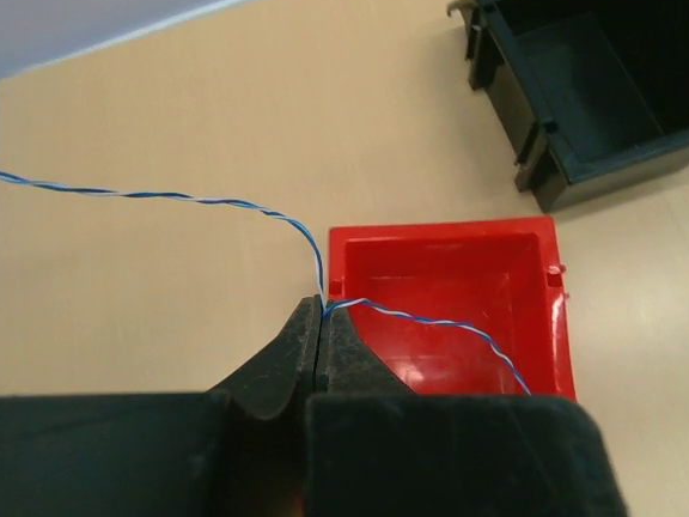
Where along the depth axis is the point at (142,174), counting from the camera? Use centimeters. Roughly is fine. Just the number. 38
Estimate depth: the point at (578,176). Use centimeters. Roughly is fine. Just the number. 25
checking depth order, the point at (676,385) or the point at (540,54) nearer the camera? point at (676,385)
